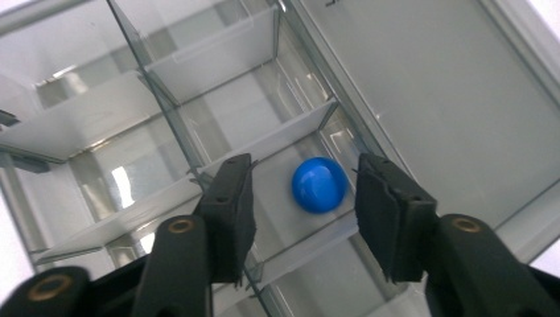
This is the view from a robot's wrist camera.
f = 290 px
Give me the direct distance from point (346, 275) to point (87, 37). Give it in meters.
I'd say 0.193 meters.
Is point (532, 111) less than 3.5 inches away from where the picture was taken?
no
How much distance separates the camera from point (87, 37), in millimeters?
163 millimeters from the camera.
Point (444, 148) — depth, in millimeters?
About 154 millimeters from the camera.
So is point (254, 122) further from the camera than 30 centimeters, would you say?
no
